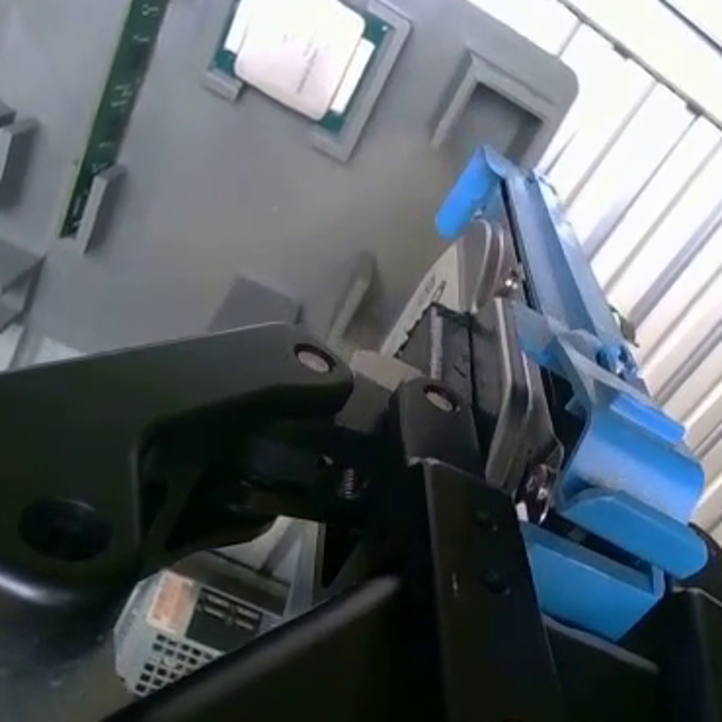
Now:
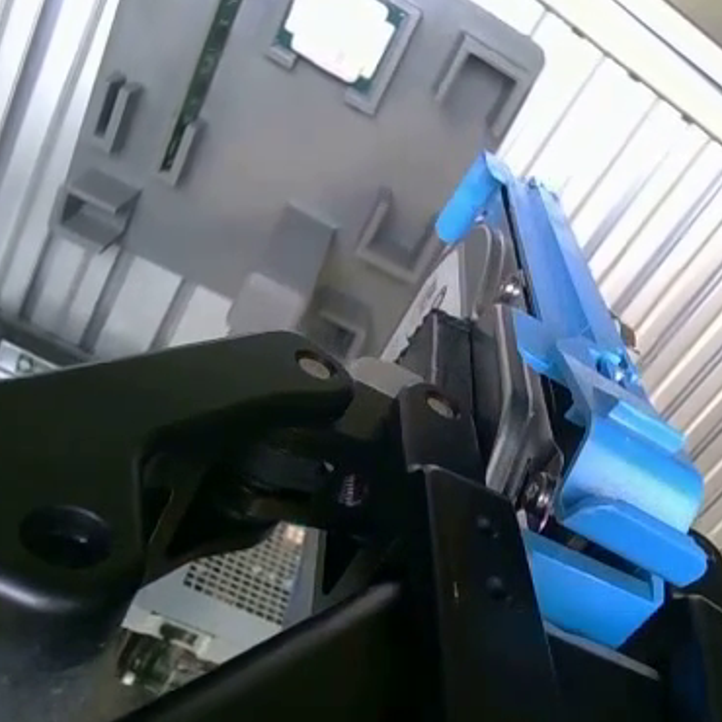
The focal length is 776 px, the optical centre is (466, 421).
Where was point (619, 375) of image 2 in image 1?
moved
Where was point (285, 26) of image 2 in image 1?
[226, 44]
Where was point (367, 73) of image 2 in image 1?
[339, 106]
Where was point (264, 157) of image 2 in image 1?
[204, 215]
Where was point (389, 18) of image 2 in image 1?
[367, 33]
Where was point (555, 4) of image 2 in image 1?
[589, 12]
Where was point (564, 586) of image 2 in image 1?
moved
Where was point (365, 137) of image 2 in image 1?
[338, 190]
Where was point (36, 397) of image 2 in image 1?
on the gripper
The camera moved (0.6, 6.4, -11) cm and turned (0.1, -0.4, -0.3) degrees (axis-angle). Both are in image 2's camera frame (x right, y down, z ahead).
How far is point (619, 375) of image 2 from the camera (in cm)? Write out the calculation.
Match in image 1: it moved, so can't triangulate
Depth ≈ 14.3 cm
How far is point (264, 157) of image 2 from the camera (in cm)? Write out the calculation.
Match in image 1: (204, 215)
Lens distortion: small
Without the rotation = (204, 215) rotated by (-0.1, 0.4, 0.3) degrees = (211, 216)
Disparity in y = 216 - 157 = 59 px
Pixels from centre = 216 - 421 = -205 px
Depth = (focal length · move down - pixels from centre · move ahead) / disparity = (776 · 6.4 - (-205) · (-11)) / 59 = (4966.4 - 2255) / 59 = 2711.4 / 59 = 46.0 cm
